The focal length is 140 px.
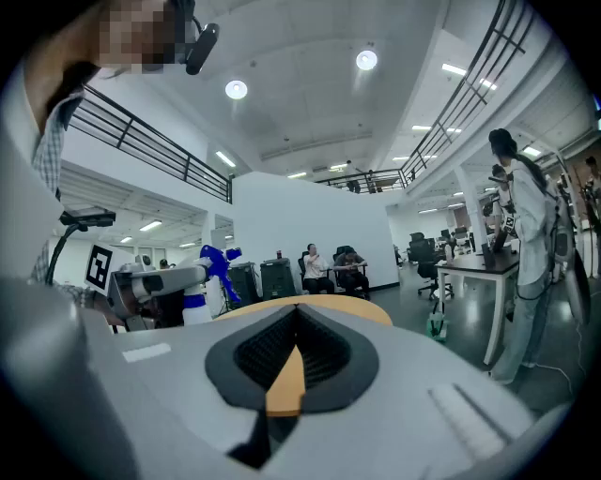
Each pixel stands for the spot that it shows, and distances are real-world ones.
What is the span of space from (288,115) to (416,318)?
17.452 feet

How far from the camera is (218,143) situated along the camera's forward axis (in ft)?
10.767

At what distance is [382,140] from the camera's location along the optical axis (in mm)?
3797

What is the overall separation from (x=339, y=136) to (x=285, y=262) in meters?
4.890

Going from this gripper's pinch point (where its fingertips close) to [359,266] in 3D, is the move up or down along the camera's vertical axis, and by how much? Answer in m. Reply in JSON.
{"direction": "down", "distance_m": 0.433}

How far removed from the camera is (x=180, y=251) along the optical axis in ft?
16.524

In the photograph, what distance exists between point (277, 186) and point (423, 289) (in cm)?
341.3

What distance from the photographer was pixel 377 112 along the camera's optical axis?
3.266 meters

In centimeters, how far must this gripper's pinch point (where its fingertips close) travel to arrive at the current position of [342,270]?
220.8

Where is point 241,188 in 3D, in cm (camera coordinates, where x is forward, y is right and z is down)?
(315.8, -140.3, -115.3)

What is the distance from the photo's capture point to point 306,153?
5035 millimetres

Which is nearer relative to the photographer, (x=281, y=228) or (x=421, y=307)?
(x=421, y=307)

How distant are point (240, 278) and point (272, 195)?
6.053ft

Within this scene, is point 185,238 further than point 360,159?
No

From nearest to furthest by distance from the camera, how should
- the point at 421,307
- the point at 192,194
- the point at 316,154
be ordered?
the point at 421,307
the point at 192,194
the point at 316,154

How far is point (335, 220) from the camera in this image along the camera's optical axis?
2.759 metres

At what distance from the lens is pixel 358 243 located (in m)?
2.634

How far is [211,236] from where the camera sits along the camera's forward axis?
6.535ft

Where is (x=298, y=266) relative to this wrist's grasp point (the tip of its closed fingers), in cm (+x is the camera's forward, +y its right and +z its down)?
(258.5, -3.8, 52.3)

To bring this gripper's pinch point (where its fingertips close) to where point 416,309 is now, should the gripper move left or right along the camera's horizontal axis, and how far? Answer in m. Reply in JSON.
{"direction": "right", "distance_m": 1.508}

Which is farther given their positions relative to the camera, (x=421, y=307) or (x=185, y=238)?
(x=185, y=238)

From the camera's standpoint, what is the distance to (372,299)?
6.988 ft

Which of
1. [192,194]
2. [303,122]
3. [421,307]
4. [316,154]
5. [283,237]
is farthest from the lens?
[316,154]

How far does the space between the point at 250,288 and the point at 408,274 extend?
3513mm

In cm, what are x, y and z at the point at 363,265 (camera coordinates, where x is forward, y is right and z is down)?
(218.0, 103.6, 47.3)

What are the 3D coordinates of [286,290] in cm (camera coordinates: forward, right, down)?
(215.2, -21.4, 84.3)

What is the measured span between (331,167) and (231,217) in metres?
4.746
